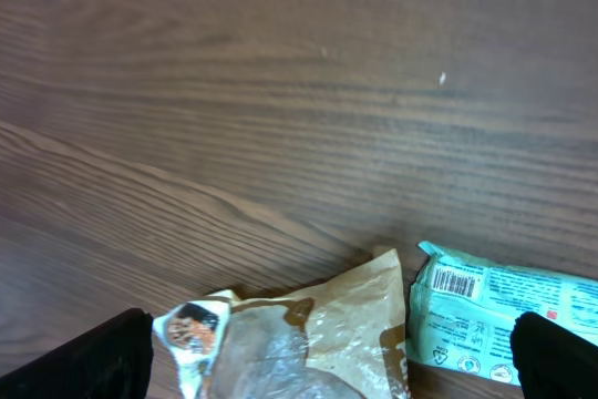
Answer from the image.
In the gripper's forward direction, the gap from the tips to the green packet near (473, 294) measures 4 inches.
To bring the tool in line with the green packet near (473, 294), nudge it right.
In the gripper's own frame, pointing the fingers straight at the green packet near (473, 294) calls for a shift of 3 inches to the right and 3 inches down.
